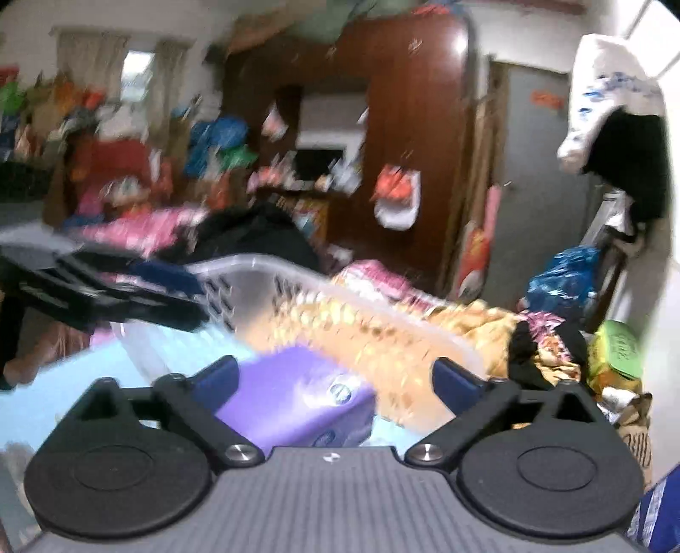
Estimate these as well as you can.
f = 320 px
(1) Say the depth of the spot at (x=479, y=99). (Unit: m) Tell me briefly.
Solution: It's roughly 2.15 m from the lens.
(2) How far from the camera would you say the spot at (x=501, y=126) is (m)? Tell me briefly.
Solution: 2.07 m or so.
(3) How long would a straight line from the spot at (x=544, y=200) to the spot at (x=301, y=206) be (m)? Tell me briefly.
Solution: Somewhere around 2.11 m.
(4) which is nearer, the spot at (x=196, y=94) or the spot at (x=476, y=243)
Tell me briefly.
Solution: The spot at (x=476, y=243), by the look of it.
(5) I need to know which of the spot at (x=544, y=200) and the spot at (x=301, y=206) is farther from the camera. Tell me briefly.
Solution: the spot at (x=301, y=206)
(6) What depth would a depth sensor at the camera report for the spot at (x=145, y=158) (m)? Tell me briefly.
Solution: Around 2.55 m.
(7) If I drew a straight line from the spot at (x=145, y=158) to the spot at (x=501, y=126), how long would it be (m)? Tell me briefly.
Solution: Just about 3.26 m.
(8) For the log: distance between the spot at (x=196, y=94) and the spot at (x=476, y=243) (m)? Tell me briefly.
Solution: Roughly 3.51 m in a straight line.
